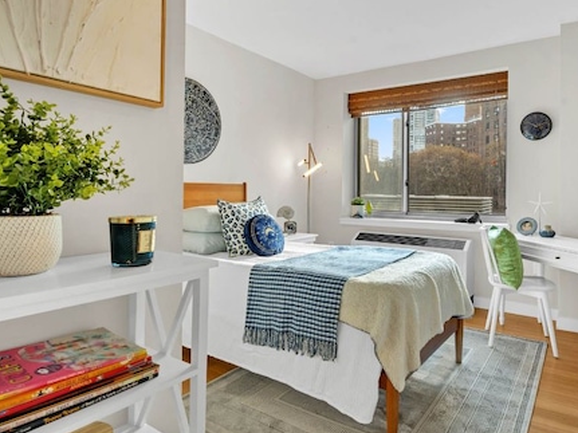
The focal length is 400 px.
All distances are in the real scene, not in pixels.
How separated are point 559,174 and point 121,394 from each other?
11.8ft

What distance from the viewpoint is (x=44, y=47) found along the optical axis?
111 centimetres

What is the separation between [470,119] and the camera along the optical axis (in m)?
4.05

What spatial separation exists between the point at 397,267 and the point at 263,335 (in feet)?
2.71

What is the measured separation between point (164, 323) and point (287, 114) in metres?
3.51

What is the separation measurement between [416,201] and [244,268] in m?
2.78

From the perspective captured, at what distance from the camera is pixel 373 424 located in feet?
6.53

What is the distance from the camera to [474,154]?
13.3ft

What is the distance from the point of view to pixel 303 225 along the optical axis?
4952 mm

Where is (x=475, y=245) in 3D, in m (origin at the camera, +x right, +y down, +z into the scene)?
(1.88, 0.30, 3.86)

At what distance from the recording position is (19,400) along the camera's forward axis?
0.86 m

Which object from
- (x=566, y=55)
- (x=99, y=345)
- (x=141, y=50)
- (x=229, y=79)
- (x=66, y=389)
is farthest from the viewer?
(x=229, y=79)

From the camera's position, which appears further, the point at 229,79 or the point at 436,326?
the point at 229,79

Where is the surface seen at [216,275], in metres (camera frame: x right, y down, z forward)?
(-0.43, 0.36, 2.52)

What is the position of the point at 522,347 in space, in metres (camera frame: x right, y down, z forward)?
(1.74, 0.97, 2.85)

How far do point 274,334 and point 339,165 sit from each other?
9.84 ft

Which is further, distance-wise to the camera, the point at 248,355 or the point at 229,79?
the point at 229,79

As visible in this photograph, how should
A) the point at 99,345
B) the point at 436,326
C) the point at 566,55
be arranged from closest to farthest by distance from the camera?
the point at 99,345, the point at 436,326, the point at 566,55

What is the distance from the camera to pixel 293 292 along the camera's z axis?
2.10 meters

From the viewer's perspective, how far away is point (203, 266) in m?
1.10

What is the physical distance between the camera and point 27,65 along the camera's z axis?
3.55 ft

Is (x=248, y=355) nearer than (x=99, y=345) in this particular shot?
No

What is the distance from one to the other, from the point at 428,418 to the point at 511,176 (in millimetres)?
2583
